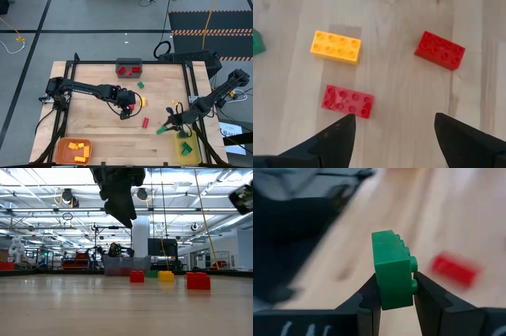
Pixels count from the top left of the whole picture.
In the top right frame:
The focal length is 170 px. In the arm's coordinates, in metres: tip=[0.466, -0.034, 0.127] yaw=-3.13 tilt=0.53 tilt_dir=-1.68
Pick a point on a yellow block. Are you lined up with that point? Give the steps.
Yellow block: pixel (335, 46)
Where the gripper would land: (380, 122)
Offset right in the picture ≈ -0.062 m
Offset up in the picture ≈ 0.101 m
Picture right, in the arm's axes = (cos(yaw), sin(yaw)) = (cos(-3.13), sin(-3.13)) = (-1.000, -0.012)
Picture up, in the arm's axes = (-sin(yaw), cos(yaw)) = (0.012, -1.000)
Move = offset right × picture right + offset up × picture up = -0.062 × (-1.000, -0.012) + 0.101 × (0.012, -1.000) = (0.063, -0.100) m
Target = tip + move = (0.466, -0.034) + (0.063, -0.100) = (0.529, -0.134) m
Length of the move = √(0.063² + (-0.100)²) = 0.118 m
Lined up (within 0.02 m)? 0.118 ≥ 0.02, so no
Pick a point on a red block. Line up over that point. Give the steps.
Red block: pixel (347, 101)
Where the gripper would land: (380, 122)
Offset right in the picture ≈ -0.045 m
Offset up in the picture ≈ 0.029 m
Picture right, in the arm's axes = (cos(yaw), sin(yaw)) = (cos(-3.13), sin(-3.13)) = (-1.000, -0.012)
Picture up, in the arm's axes = (-sin(yaw), cos(yaw)) = (0.012, -1.000)
Move = offset right × picture right + offset up × picture up = -0.045 × (-1.000, -0.012) + 0.029 × (0.012, -1.000) = (0.045, -0.028) m
Target = tip + move = (0.466, -0.034) + (0.045, -0.028) = (0.511, -0.062) m
Length of the move = √(0.045² + (-0.028)²) = 0.053 m
Lined up to begin with (within 0.02 m)? 0.053 ≥ 0.02, so no
